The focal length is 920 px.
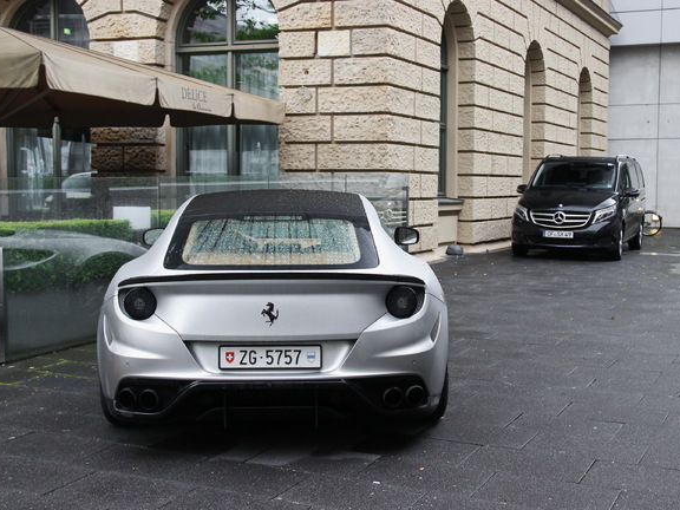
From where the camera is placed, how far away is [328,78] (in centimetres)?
1331

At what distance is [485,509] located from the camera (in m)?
3.80

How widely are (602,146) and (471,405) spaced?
23.5 m

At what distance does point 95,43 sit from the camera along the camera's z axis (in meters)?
14.5

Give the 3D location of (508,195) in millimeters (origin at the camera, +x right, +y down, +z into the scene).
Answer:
(3455, -1224, 18920)

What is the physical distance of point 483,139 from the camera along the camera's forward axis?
17.3 m

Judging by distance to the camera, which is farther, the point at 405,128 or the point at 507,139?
the point at 507,139

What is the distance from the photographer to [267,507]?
3.82 meters

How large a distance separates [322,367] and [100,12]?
38.1ft

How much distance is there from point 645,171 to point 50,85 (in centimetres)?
2287

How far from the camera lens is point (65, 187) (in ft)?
25.1

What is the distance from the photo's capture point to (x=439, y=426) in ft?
16.7

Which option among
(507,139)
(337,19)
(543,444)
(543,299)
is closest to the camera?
(543,444)

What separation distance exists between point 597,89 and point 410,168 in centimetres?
1439

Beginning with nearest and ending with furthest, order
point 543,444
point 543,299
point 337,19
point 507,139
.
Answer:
point 543,444
point 543,299
point 337,19
point 507,139

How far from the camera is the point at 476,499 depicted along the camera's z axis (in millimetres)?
3907

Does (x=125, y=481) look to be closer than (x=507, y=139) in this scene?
Yes

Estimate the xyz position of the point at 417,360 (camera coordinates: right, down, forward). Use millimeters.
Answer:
(370, 506, 4412)

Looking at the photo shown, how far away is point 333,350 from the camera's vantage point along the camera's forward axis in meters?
4.34

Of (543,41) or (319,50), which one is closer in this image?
(319,50)

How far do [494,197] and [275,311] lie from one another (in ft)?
46.9

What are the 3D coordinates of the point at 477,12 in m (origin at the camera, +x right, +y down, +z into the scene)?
(2.50, -4.40, 16.72)

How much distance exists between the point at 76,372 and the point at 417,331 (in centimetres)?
309
